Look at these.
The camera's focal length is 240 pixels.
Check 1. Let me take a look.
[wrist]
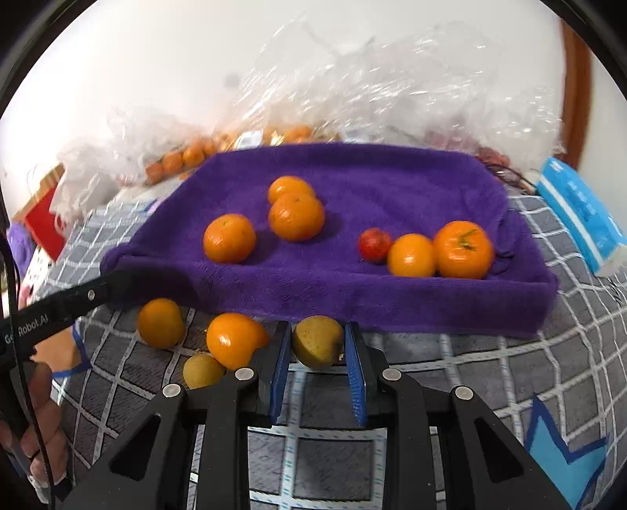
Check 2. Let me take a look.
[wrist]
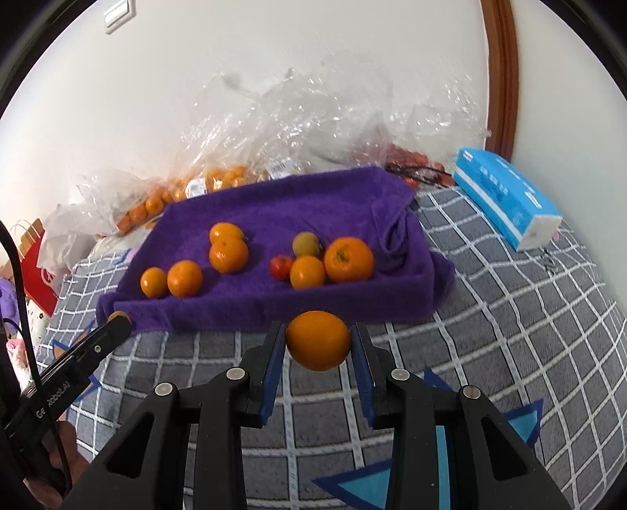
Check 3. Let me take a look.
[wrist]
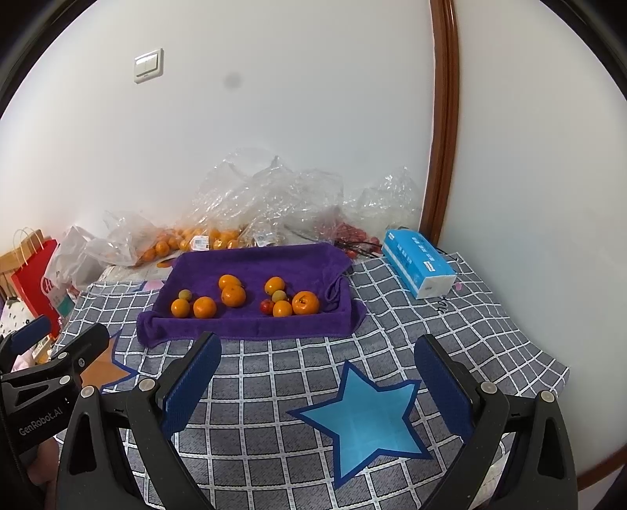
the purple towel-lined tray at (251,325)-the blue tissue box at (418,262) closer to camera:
The purple towel-lined tray.
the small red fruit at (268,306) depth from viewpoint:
377 millimeters.
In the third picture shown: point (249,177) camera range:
516 millimeters.
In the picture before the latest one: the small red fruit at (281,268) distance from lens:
218 millimeters.
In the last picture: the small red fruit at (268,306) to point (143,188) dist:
510 millimeters.
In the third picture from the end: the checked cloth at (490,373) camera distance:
105 millimeters.
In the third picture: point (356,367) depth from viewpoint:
305 millimeters.
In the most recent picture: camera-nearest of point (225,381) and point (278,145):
Point (225,381).
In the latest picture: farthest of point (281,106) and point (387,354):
Point (281,106).
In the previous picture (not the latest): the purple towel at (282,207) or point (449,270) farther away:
The purple towel at (282,207).
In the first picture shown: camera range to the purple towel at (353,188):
239 millimeters.
